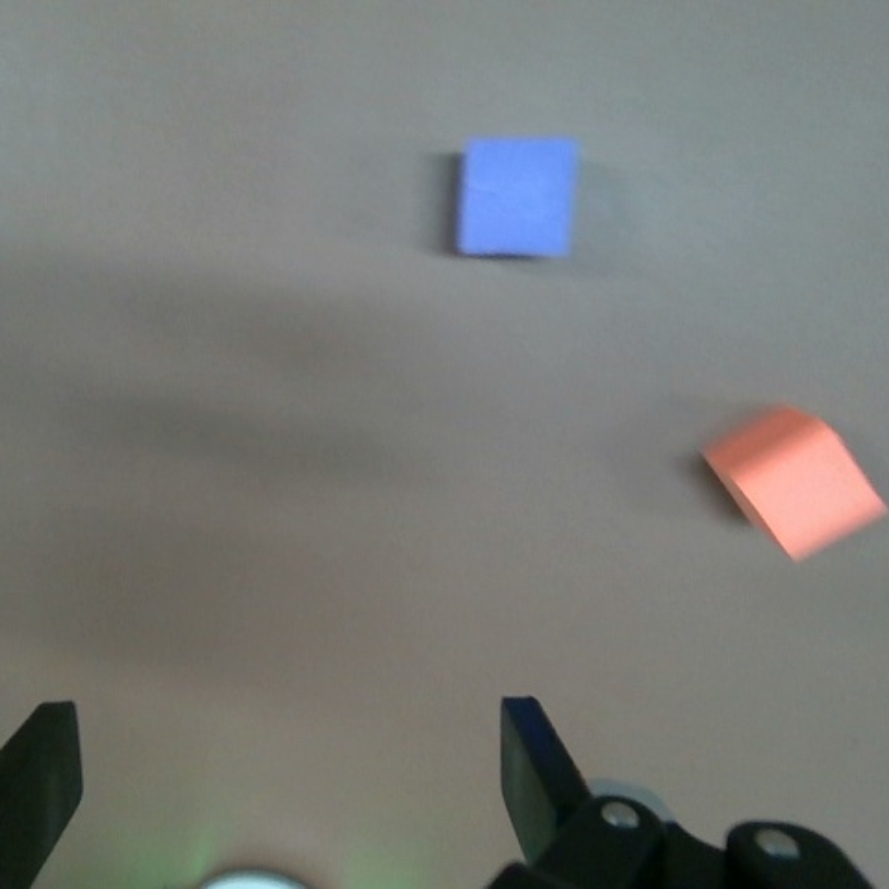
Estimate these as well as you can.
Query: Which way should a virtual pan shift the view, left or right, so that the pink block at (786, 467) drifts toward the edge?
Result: left
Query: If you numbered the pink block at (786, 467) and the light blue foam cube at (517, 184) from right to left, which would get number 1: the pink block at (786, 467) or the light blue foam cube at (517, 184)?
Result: the pink block
